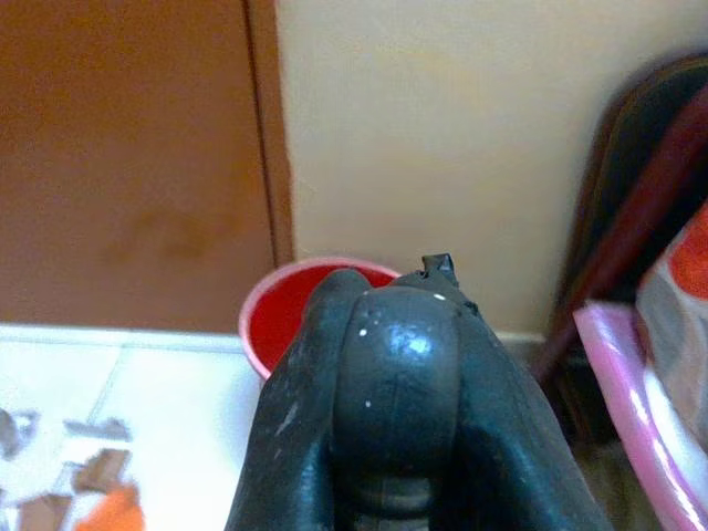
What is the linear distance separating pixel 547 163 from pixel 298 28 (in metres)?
0.384

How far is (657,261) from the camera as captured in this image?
56.4 centimetres

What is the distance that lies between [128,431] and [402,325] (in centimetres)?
90.2

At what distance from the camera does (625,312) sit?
23.75 inches

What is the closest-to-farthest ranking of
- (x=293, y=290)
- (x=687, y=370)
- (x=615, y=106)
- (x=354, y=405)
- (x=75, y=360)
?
(x=354, y=405), (x=687, y=370), (x=615, y=106), (x=293, y=290), (x=75, y=360)

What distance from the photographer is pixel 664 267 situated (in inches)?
20.94

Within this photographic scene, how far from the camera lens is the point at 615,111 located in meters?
0.551

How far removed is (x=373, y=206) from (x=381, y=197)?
0.070 ft

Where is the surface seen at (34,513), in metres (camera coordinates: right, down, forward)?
(-0.509, 0.404, 0.706)

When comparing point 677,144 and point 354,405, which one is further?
point 677,144

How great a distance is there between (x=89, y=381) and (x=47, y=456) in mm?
143

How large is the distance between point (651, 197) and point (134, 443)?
0.885m

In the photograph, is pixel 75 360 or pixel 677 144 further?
pixel 75 360

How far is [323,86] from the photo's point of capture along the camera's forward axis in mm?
588

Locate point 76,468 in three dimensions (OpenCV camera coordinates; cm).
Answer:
(-47.3, 35.5, 75.2)

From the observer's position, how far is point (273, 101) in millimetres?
606

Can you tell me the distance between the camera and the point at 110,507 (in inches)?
28.08

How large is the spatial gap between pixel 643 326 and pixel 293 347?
621 millimetres

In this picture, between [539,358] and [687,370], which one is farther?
[539,358]

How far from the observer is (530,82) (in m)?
0.567

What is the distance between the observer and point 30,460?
76.6 cm

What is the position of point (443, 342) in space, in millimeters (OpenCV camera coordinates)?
(12, 11, 60)

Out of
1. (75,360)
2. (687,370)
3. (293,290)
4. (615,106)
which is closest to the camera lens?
(687,370)
